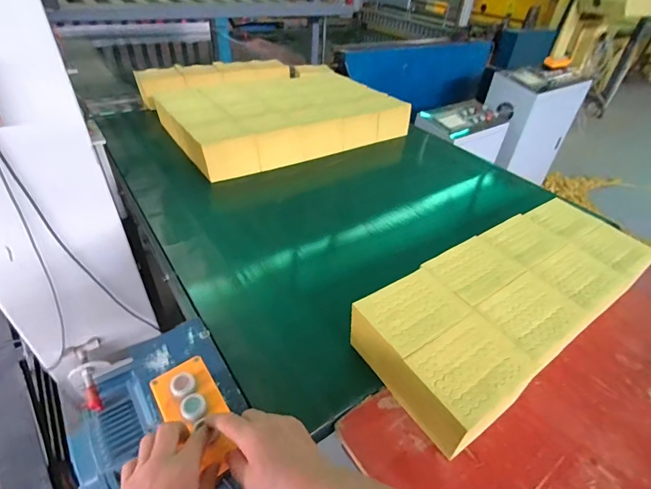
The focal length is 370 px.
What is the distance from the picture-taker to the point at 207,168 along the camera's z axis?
102.3 cm

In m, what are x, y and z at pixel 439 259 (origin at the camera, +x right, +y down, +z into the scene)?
(0.211, 0.027, 0.671)

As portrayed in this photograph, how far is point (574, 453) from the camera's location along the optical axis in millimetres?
528

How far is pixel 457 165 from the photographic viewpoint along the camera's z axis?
138.6 centimetres

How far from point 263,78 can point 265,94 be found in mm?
176

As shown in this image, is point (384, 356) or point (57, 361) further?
point (57, 361)

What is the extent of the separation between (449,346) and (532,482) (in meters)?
0.211

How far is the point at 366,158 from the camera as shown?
1392 millimetres

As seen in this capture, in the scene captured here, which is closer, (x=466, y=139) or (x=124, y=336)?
(x=124, y=336)

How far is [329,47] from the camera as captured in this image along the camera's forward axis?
6.073ft

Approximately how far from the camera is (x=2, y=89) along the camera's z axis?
651 mm

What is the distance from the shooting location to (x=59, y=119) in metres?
0.716

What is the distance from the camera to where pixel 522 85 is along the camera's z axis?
1957 mm

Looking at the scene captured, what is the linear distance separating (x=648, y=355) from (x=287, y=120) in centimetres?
102.1

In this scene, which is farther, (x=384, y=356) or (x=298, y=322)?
(x=298, y=322)

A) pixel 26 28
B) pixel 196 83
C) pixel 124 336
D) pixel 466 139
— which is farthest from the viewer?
pixel 466 139

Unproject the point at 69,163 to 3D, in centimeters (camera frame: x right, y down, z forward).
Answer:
(-52.5, -16.7, 75.7)

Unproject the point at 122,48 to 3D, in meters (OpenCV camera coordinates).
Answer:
(-1.263, -1.223, 2.297)

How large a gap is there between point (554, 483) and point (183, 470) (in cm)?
49.4

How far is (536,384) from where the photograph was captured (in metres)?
0.613

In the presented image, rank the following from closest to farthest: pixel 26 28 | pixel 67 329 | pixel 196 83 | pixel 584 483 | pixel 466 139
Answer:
pixel 584 483 < pixel 26 28 < pixel 67 329 < pixel 196 83 < pixel 466 139

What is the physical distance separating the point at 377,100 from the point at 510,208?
0.612 meters

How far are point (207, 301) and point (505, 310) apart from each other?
53.1 centimetres
